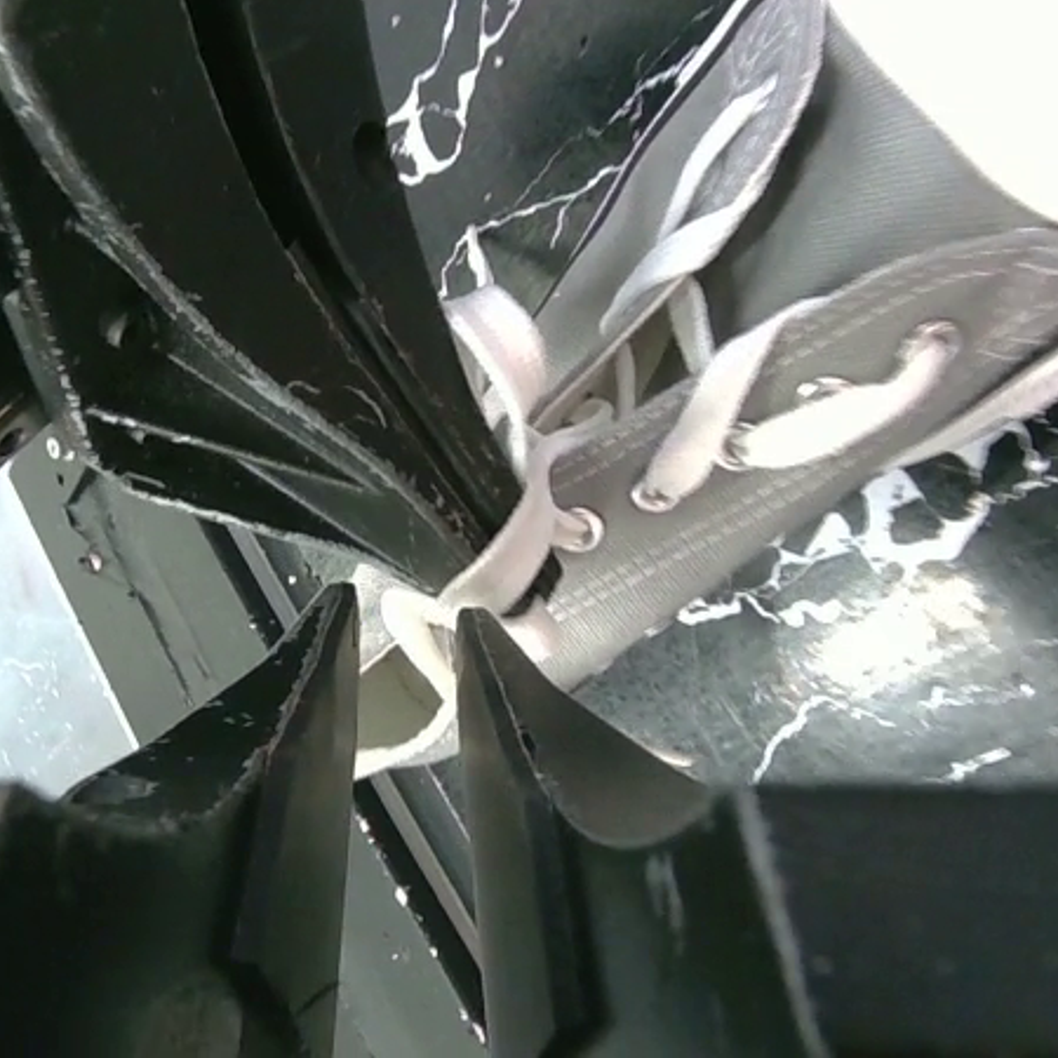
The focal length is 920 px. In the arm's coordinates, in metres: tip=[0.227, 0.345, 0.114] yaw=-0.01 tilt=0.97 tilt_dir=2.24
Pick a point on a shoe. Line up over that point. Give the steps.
Shoe: at (866, 248)
Spot straight below the gripper: (437, 610)
Error right in the image ≈ 0.050 m
Error up in the image ≈ 0.060 m
Image right, in the arm's axes = (cos(yaw), sin(yaw)) = (cos(-0.01), sin(-0.01)) = (1.000, -0.010)
Image up, in the arm's axes = (-sin(yaw), cos(yaw)) = (0.010, 1.000)
Move = error right * image right + error up * image up = 0.050 * (1.000, -0.010) + 0.060 * (0.010, 1.000) = (0.051, 0.059) m
Goal = tip + move = (0.227, 0.345) + (0.051, 0.059) = (0.278, 0.404) m
Distance to move = sqrt(0.051^2 + 0.059^2) = 0.078 m
Already lined up (within 0.02 m)? 0.078 >= 0.02, so no
